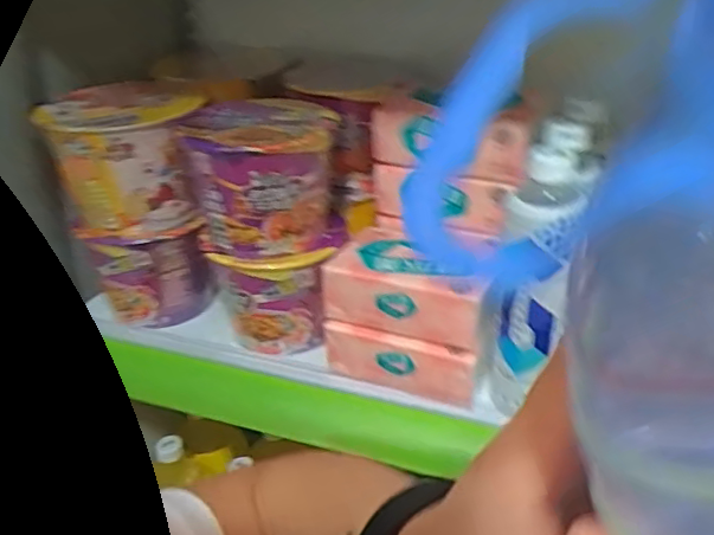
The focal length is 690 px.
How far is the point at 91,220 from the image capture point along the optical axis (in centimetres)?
63.1

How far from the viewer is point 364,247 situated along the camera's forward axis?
0.59m

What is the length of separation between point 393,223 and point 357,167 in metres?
0.08

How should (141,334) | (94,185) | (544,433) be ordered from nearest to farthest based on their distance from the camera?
(544,433) < (94,185) < (141,334)

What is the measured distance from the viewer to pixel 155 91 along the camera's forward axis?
651mm

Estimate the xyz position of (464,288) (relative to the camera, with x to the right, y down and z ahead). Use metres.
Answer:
(0.080, 0.015, 0.512)

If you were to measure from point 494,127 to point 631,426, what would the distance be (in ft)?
1.37

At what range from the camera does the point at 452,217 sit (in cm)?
61.1

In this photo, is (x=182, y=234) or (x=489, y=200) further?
(x=182, y=234)

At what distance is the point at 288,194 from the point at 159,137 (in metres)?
0.13

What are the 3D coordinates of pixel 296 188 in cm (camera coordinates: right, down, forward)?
(-4.9, -6.4, 55.3)

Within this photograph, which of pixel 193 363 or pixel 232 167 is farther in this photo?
pixel 193 363

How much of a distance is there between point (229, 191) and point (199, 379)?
186mm

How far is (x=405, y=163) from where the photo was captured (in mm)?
605

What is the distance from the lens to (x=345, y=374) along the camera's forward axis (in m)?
0.60

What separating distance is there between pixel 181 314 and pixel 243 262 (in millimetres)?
137

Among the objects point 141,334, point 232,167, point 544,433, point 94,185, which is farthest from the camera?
point 141,334

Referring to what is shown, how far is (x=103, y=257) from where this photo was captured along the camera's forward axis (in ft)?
2.10

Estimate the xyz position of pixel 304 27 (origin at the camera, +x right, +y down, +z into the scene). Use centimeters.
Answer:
(-6.7, -30.7, 87.6)

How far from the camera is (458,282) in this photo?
518 mm

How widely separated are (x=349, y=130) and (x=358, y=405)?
258 millimetres

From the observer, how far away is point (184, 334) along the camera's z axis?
680 mm

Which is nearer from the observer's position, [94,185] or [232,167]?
[232,167]
